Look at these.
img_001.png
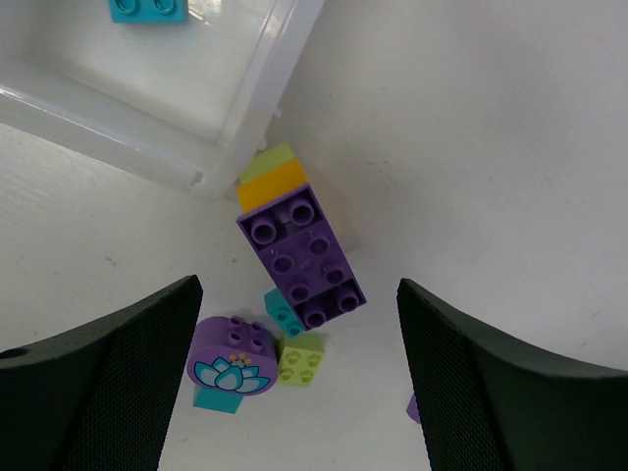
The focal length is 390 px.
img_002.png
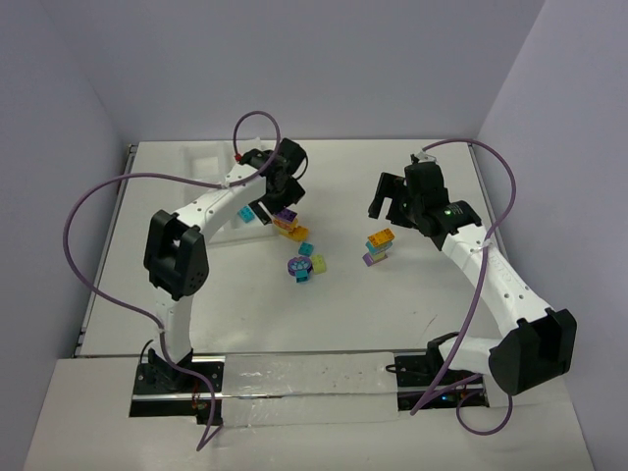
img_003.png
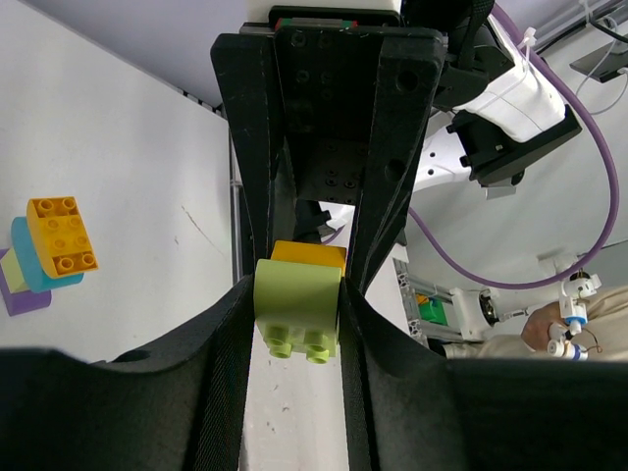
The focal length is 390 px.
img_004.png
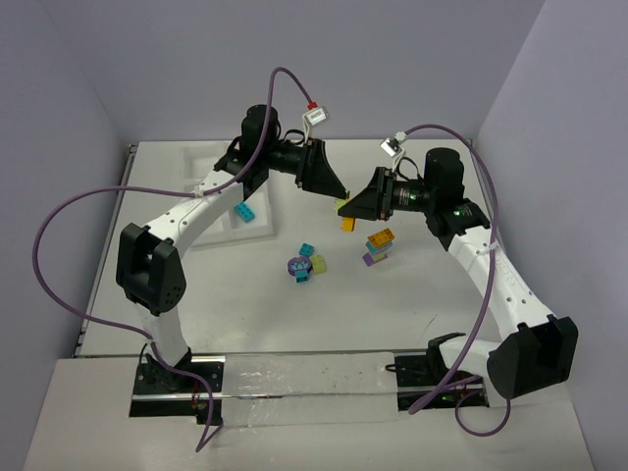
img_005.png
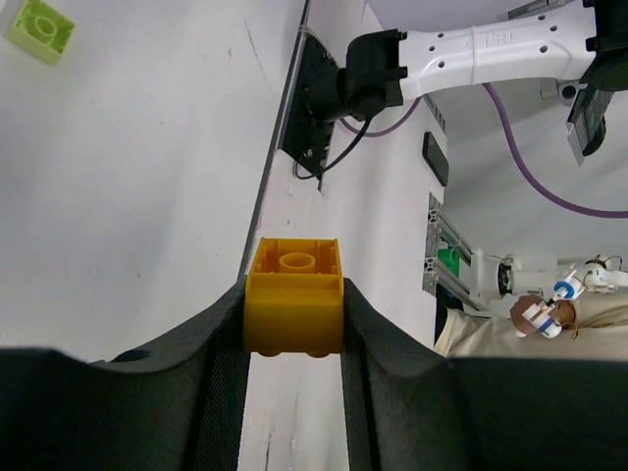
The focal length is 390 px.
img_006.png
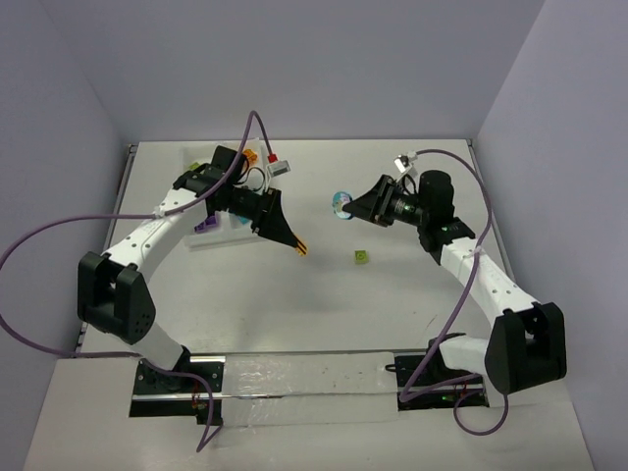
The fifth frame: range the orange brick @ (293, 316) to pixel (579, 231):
192.2 cm.
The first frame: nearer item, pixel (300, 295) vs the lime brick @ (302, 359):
Pixel (300, 295).
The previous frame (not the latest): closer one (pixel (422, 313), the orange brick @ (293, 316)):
The orange brick @ (293, 316).
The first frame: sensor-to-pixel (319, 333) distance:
29.6 cm.
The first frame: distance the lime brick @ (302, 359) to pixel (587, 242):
24.3 cm.
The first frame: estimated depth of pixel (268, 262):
15.5 cm.
